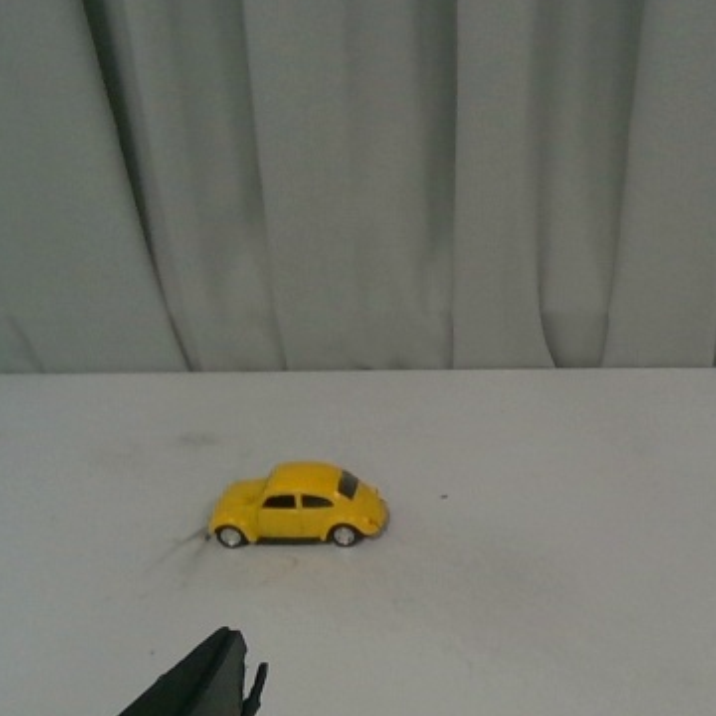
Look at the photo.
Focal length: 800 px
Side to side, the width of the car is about 5.0 cm.
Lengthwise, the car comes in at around 11.1 cm.
